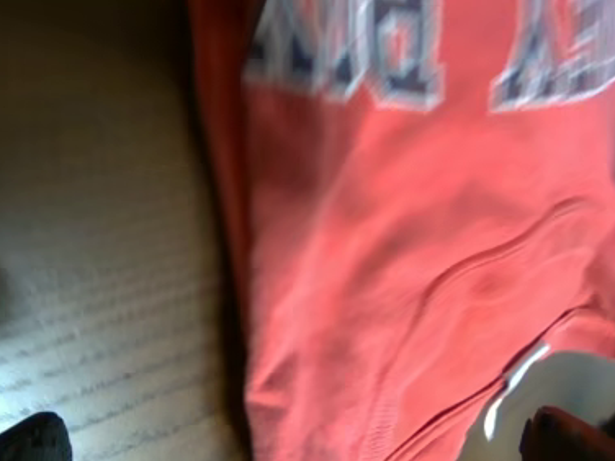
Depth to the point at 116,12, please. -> Roughly 4.4 in
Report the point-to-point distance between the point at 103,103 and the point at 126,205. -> Roughly 0.9 in
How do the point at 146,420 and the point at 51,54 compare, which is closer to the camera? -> The point at 51,54
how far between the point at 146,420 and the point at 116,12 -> Roughly 4.0 in
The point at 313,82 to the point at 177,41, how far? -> Roughly 1.3 in
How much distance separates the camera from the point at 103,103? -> Roughly 4.5 in
